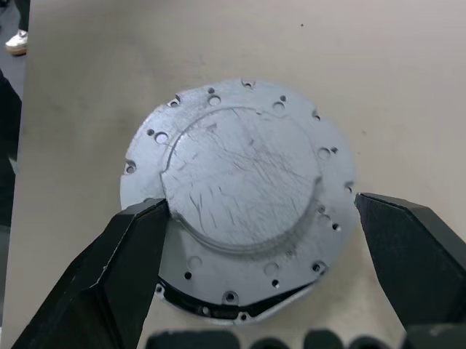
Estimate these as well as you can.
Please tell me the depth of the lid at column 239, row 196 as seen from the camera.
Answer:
about 9.7 cm
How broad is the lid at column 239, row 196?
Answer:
about 7.1 cm
